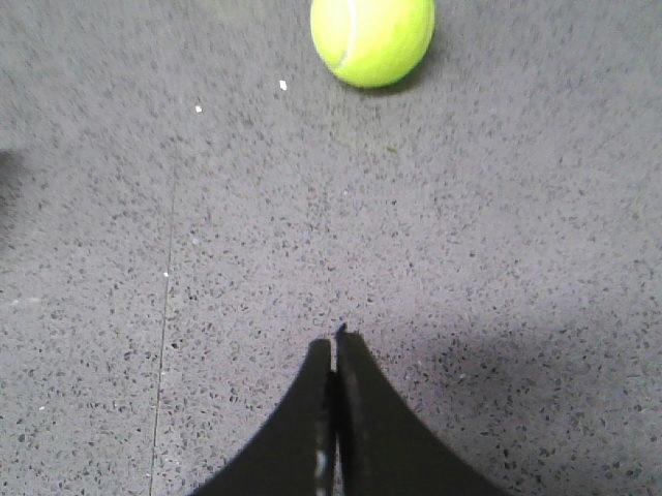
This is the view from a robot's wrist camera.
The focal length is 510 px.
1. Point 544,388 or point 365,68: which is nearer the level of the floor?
Point 544,388 is lower.
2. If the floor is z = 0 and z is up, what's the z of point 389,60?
Its height is 3 centimeters.
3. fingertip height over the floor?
I'd estimate 12 centimeters.
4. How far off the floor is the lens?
The camera is at 24 centimeters.
